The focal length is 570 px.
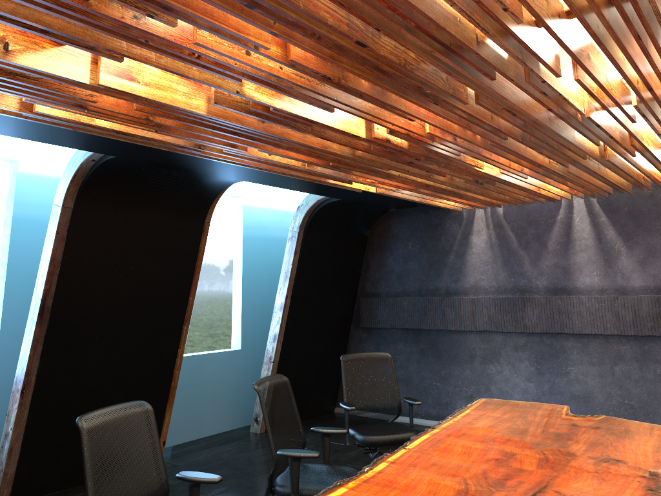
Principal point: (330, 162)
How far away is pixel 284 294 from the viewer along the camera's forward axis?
772cm

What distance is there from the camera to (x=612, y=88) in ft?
10.8

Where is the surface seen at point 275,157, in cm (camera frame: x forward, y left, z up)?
(472, 46, 5)

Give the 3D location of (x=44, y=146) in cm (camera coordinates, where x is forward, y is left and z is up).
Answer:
(636, 321, 19)

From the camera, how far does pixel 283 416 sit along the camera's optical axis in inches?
165

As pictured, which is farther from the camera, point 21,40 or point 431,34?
point 21,40

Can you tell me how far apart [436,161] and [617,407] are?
13.2 feet

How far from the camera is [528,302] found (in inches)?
287

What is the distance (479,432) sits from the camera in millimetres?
4166

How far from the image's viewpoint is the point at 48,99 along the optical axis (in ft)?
10.2

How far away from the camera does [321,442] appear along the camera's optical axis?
14.3 ft

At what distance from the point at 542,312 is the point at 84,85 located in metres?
6.21

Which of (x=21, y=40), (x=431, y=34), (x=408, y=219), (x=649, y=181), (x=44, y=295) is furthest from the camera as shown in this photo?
(x=408, y=219)

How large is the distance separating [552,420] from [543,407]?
0.52 meters

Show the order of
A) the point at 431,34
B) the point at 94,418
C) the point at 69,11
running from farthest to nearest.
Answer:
the point at 94,418 > the point at 431,34 > the point at 69,11

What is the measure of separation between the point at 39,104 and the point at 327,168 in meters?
2.64

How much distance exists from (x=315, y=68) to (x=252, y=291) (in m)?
6.32

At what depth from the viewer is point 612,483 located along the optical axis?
9.96ft

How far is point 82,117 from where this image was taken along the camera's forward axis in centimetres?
356

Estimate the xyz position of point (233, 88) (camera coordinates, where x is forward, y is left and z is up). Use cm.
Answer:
(309, 53, 41)

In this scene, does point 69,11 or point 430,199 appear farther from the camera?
point 430,199

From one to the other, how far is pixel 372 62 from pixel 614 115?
187 centimetres

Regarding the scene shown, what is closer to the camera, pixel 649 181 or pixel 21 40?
pixel 21 40
